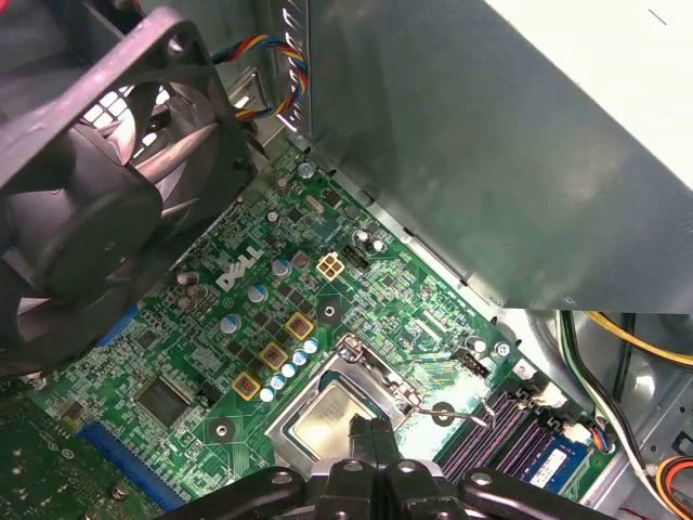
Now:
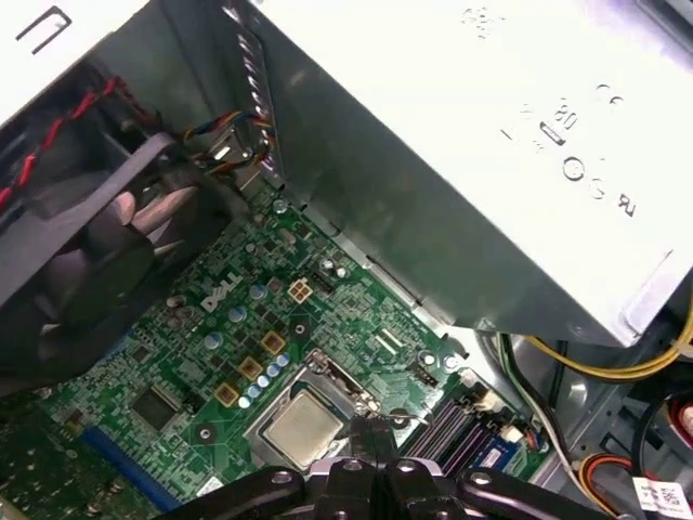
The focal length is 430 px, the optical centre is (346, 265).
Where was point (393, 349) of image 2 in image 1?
[436, 334]
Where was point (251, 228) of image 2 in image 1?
[273, 195]
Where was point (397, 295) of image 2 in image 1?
[440, 272]
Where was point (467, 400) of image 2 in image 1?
[524, 393]
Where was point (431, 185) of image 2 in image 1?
[542, 96]
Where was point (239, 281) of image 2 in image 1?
[260, 256]
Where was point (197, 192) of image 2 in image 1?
[217, 131]
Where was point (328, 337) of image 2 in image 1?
[362, 320]
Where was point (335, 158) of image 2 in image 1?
[387, 89]
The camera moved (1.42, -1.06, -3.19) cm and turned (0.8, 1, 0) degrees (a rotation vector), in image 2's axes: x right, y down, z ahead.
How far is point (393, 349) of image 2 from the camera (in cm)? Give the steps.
Match in image 1: (436, 334)
Lens distortion: small
Without the rotation = (436, 334) rotated by (-0.8, -1, 0) degrees = (428, 340)
Disparity in x = 428 - 393 = 35 px
Pixels from centre = 428 - 346 = 82 px
Depth = (focal length * move right - pixels from centre * move ahead) / disparity = (430 * 1.42 - 82 * (-3.19)) / 35 = (610.6 - (-261.58)) / 35 = 872.18 / 35 = 24.9 cm
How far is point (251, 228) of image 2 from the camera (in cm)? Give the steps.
Match in image 1: (273, 195)
Lens distortion: small
Without the rotation = (273, 195) rotated by (-0.8, -1, 0) degrees = (265, 201)
Disparity in y = 201 - 228 = -27 px
Pixels from centre = 201 - 265 = -64 px
Depth = (focal length * move down - pixels from centre * move ahead) / disparity = (430 * (-1.06) - (-64) * (-3.19)) / (-27) = (-455.8 - 204.16) / (-27) = -659.96 / (-27) = 24.4 cm
